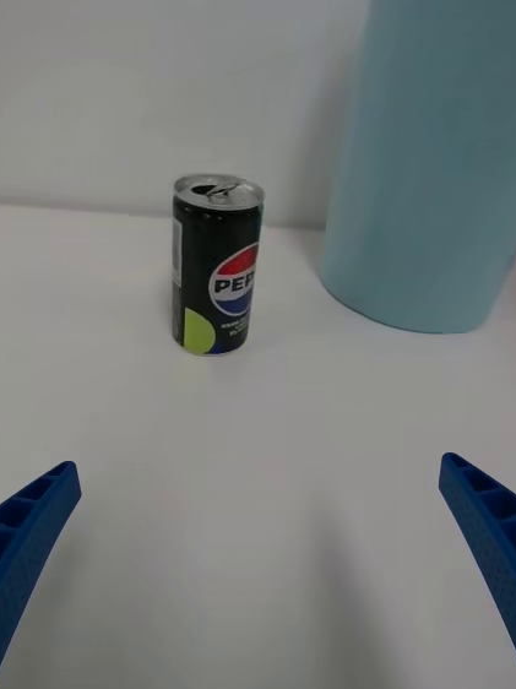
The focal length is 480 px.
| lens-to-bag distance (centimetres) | Bag not visible. |
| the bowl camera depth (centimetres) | Bowl not found. |
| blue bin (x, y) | [450, 148] |
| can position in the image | [218, 266] |
